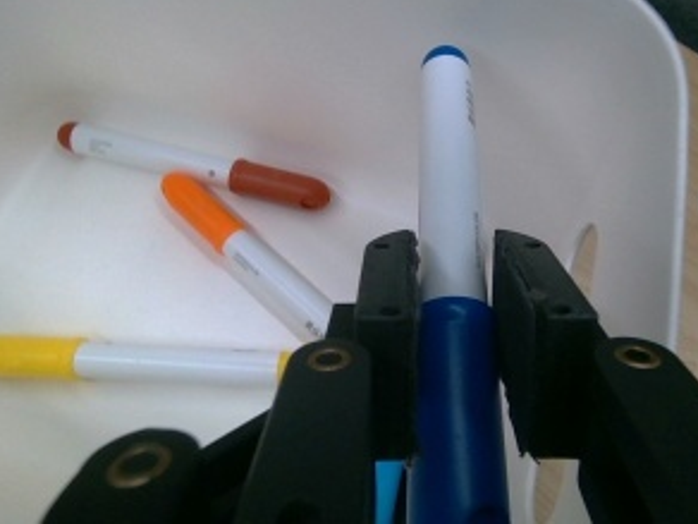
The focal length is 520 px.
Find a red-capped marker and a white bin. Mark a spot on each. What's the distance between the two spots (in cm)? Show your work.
Red-capped marker: pixel (254, 180), depth ≈ 24.4 cm
White bin: pixel (233, 53), depth ≈ 20.5 cm
Gap in the image plane ≈ 4.6 cm
Depth gap = 24.4 − 20.5 = 3.9 cm
Distance = √(gap in the image plane² + depth gap²) = √(4.6² + 3.9²) = 6.0 cm
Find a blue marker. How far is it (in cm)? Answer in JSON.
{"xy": [457, 467], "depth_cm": 7.9}
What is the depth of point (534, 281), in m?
0.09
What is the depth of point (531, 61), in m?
0.16
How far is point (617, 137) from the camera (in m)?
0.15
